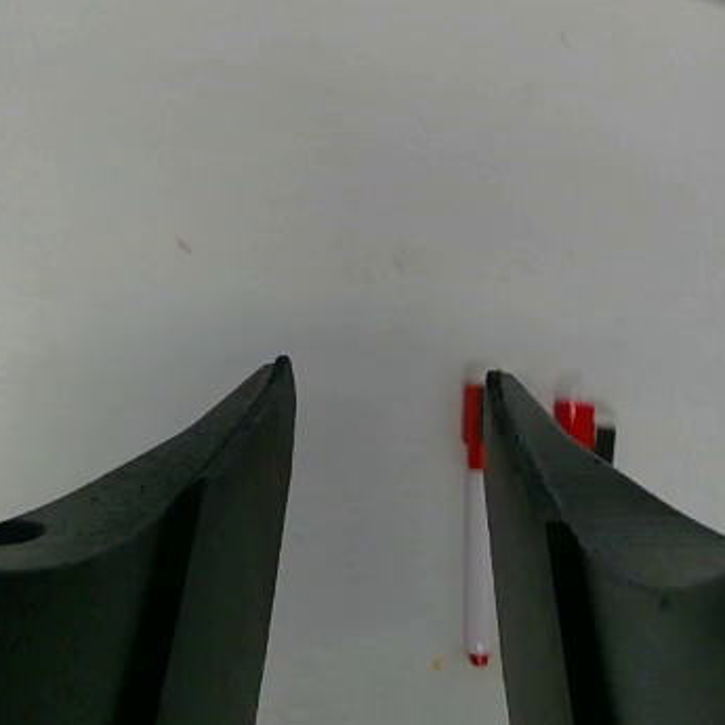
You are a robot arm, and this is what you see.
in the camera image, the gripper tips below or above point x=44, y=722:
Above.
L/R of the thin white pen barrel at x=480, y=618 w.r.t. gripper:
Right.
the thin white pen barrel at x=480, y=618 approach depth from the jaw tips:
2.1 cm.
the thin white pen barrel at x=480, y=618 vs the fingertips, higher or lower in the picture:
Lower.
